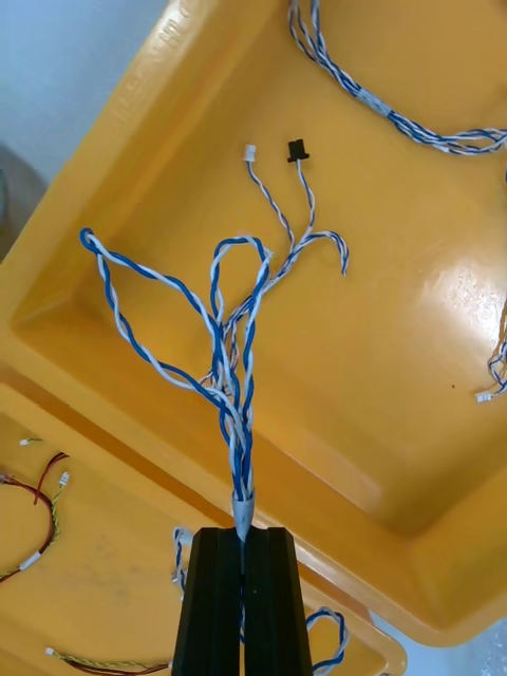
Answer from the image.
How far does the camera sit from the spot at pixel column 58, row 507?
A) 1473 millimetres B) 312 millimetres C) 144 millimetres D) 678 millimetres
B
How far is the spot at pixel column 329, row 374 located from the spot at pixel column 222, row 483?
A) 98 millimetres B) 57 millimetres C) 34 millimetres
A
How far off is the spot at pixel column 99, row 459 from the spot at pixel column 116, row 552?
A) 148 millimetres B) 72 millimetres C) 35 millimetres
A
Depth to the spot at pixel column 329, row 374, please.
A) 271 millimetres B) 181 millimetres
A
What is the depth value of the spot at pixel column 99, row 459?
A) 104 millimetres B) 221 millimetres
B
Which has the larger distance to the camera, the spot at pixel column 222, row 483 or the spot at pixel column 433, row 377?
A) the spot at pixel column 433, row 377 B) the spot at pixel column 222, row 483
A
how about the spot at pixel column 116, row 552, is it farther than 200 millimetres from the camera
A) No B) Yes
B
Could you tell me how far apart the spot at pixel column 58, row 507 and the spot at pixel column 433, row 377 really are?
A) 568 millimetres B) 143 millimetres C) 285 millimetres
C
